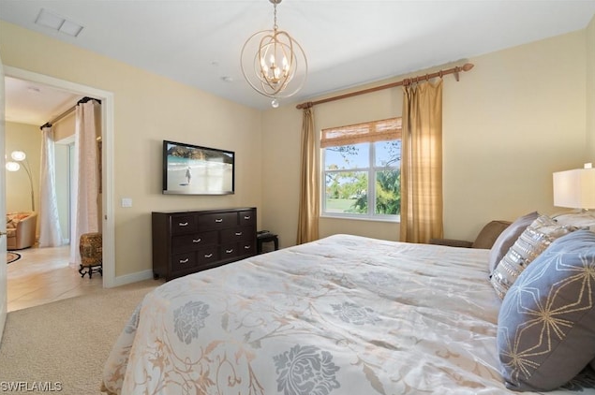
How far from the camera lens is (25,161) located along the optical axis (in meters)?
6.33

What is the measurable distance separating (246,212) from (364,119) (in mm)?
2368

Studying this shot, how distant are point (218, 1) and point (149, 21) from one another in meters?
0.80

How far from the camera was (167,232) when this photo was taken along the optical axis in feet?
11.2

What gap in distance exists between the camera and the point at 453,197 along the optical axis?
3.32m

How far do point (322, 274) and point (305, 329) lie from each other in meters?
0.62

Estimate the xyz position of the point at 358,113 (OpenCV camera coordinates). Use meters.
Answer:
(0.93, -1.28, 4.06)

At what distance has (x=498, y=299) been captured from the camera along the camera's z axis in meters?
1.12

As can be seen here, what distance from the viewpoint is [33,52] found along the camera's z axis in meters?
2.71

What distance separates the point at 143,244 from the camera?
362 cm

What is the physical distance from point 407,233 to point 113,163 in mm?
3869

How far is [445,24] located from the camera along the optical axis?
103 inches

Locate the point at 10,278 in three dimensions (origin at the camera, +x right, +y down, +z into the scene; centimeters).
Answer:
(-399, 113, 368)

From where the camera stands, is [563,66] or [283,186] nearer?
[563,66]

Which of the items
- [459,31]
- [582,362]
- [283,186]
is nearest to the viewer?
[582,362]

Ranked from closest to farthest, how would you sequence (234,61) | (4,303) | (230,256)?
(4,303) < (234,61) < (230,256)

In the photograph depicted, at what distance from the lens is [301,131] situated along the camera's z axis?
4.65 m

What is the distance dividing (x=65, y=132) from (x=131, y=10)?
465 centimetres

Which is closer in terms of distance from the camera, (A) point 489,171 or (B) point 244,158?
(A) point 489,171

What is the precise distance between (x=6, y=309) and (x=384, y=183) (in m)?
4.41

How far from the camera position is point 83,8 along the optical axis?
2395 millimetres

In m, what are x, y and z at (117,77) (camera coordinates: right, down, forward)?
(-2.26, -1.51, 3.33)
